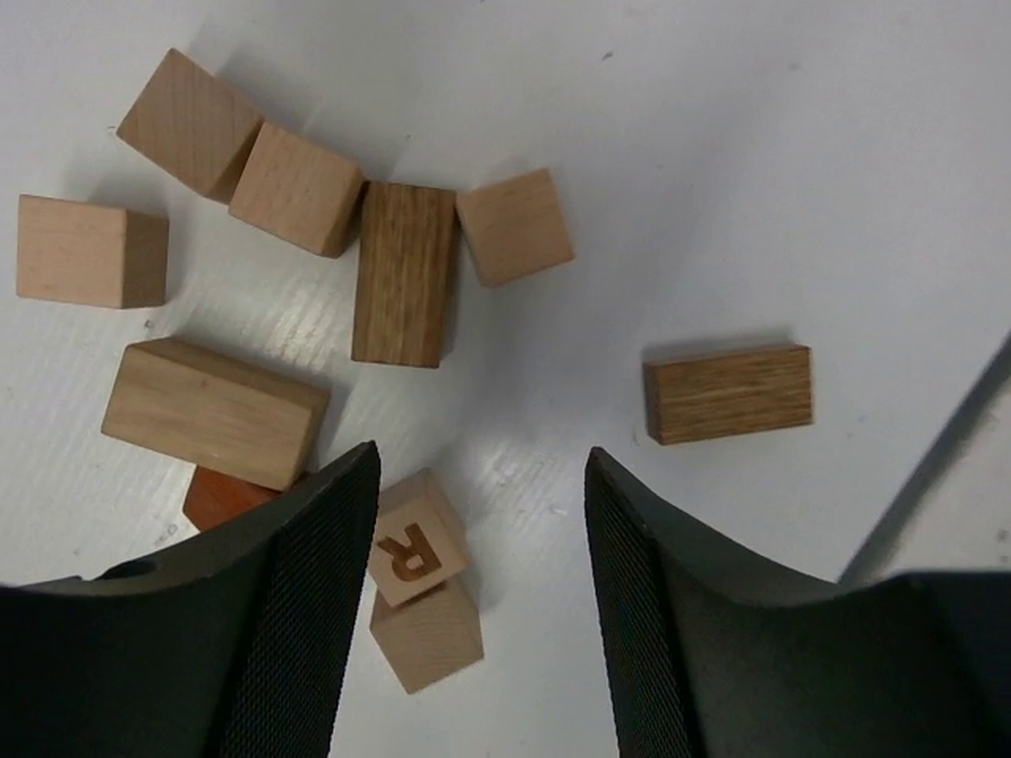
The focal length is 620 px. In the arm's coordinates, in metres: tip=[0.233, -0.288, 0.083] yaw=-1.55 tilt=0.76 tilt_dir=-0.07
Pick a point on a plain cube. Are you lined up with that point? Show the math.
Plain cube: pixel (86, 253)
Where the gripper would land if lowered vertically: (470, 403)
Offset right in the image ≈ -0.114 m
Offset up in the image ≈ 0.050 m
Image right, in the arm's axes = (cos(yaw), sin(yaw)) = (cos(-1.55), sin(-1.55)) = (0.021, -1.000)
Image up, in the arm's axes = (-sin(yaw), cos(yaw)) = (1.000, 0.021)
Move = offset right × image right + offset up × image up = -0.114 × (0.021, -1.000) + 0.050 × (1.000, 0.021) = (0.048, 0.115) m
Target = tip + move = (0.233, -0.288) + (0.048, 0.115) = (0.281, -0.173) m
Distance to move = √(0.048² + 0.115²) = 0.125 m
Lined up (within 0.02 m)? 0.125 ≥ 0.02, so no
